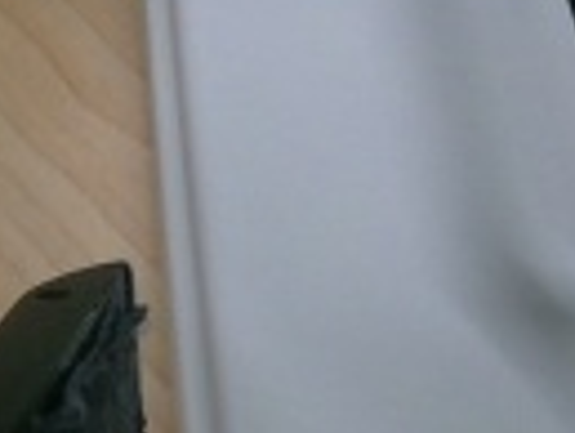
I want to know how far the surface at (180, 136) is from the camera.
Measured from the camera, the surface at (180, 136) is 19.1 centimetres away.
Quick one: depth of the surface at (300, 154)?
Measured from the camera, the surface at (300, 154) is 18.6 centimetres away.
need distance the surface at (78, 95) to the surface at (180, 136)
The vector from the surface at (78, 95) to the surface at (180, 136) has a length of 3.8 centimetres.
